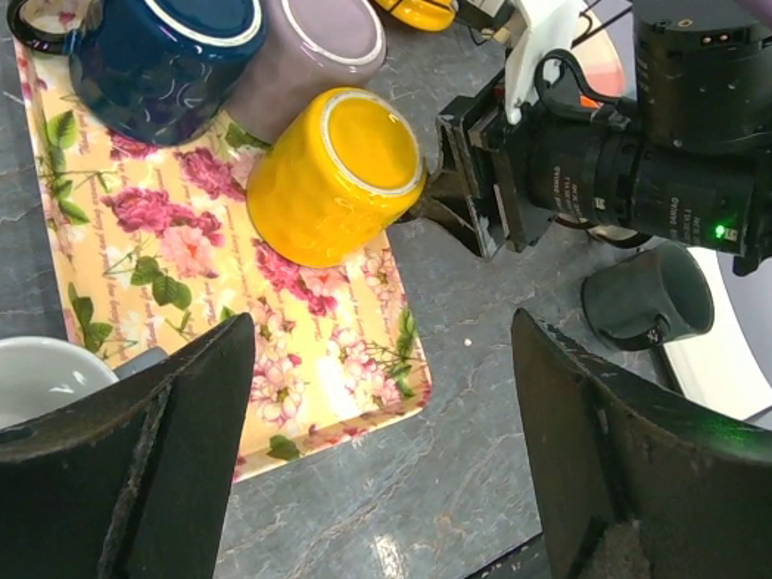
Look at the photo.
Drawing a vertical line through the yellow mug at [335, 174], how many of the upturned blue mug at [159, 33] and the yellow mug at [335, 174] lie strictly to its right in the picture: none or one? Answer: none
If this photo were rotated 180 degrees, would the upturned blue mug at [159, 33] end up left of centre? Answer: no
In a top-to-bottom list of what's in the photo, would the lilac mug at [308, 47] be placed ahead of the yellow mug at [335, 174]? Answer: yes
